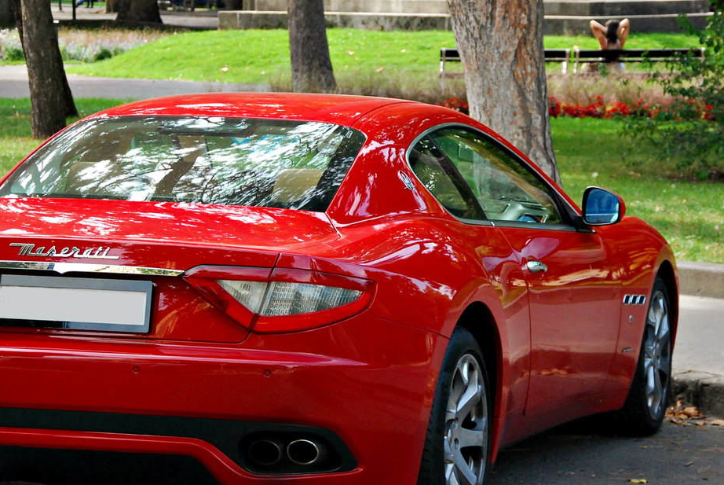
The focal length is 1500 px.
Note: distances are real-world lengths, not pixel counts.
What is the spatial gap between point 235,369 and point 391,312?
0.52 metres

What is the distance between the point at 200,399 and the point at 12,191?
4.15 feet

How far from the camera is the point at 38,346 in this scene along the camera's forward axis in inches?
166

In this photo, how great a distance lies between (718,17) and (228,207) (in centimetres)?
1099

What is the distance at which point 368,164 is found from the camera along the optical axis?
4.88 m

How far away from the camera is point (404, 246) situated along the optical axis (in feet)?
15.1

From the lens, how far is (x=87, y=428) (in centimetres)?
422

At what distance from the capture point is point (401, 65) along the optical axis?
2733 centimetres

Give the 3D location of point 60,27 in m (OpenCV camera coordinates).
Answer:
(-9.25, -6.57, 45.97)

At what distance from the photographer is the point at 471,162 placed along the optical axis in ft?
18.7

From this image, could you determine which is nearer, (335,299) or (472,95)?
(335,299)

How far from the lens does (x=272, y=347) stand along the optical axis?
13.6ft

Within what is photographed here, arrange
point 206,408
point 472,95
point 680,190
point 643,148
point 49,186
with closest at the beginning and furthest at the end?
1. point 206,408
2. point 49,186
3. point 472,95
4. point 680,190
5. point 643,148

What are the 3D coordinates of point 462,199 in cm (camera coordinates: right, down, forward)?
(35, -15, 530)

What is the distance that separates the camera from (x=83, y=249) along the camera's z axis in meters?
4.24

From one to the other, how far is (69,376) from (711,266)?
6.31m

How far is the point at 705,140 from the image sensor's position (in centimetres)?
1454

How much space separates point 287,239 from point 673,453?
283 cm

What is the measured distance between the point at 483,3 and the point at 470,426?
589 centimetres

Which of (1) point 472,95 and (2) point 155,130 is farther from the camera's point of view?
(1) point 472,95

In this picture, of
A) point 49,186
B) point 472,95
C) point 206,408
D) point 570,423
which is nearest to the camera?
point 206,408

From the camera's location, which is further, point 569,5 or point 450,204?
point 569,5

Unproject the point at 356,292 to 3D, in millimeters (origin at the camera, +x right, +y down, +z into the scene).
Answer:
(-17, 141, 4300)
